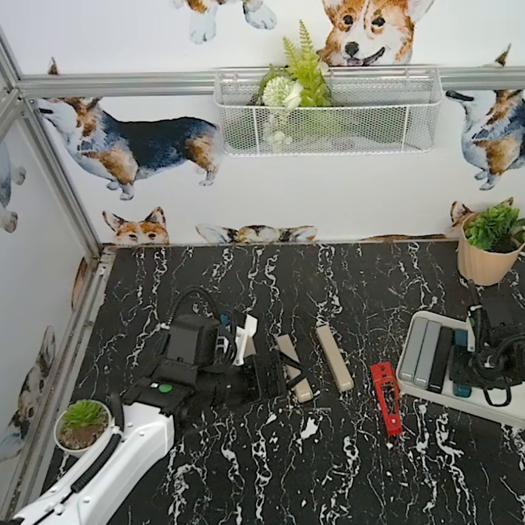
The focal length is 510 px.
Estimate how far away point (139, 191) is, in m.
1.148
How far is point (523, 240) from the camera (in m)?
1.090
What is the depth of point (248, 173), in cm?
113.8
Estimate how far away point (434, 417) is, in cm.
95.1
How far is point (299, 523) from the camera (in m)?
0.831
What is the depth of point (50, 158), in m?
1.044
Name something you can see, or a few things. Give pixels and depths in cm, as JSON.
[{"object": "fern with white flower", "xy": [292, 84], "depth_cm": 84.0}, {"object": "pink potted plant", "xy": [492, 238], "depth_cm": 106.8}]
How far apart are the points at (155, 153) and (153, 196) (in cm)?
11.3
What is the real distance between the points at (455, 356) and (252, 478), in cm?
41.5
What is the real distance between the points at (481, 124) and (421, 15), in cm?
26.8
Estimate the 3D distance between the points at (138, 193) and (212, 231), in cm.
19.6
